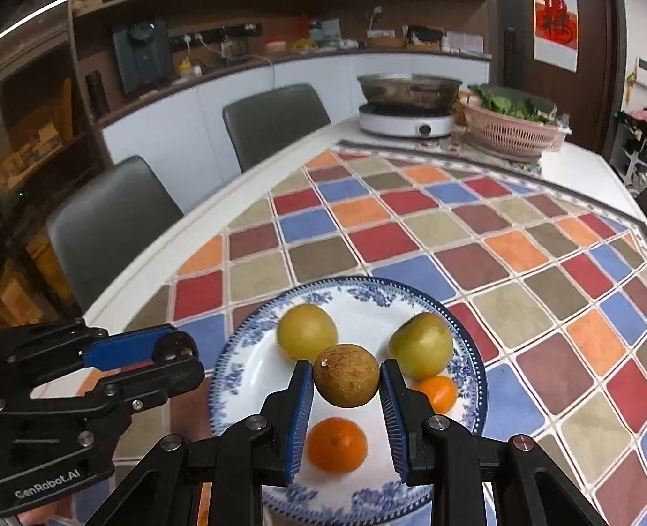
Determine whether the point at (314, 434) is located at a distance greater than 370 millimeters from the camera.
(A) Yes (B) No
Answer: (B)
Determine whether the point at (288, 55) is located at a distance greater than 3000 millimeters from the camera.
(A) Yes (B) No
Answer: (B)
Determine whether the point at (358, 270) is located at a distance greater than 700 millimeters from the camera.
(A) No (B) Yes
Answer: (A)
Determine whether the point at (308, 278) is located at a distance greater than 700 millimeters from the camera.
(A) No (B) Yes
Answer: (A)
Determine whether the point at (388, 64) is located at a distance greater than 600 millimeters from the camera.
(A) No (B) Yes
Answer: (B)
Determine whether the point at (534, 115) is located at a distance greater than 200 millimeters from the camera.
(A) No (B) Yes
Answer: (B)
